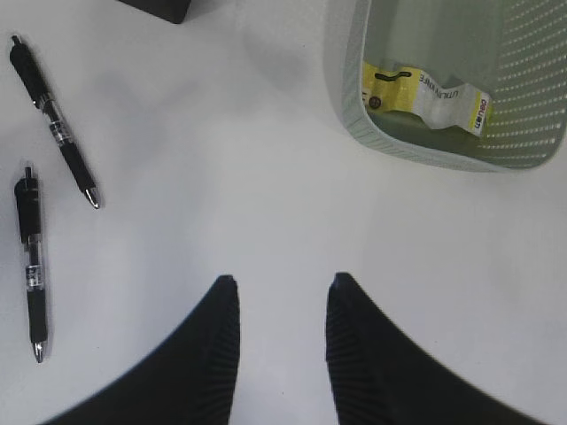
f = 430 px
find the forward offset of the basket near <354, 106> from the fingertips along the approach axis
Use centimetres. 19.7 centimetres
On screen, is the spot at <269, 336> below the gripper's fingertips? yes
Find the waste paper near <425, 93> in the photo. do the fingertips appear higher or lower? lower
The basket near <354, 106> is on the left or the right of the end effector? right
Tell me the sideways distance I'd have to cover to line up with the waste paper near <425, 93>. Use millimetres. 124 millimetres right
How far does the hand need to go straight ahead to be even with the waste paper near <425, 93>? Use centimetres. 25.8 centimetres
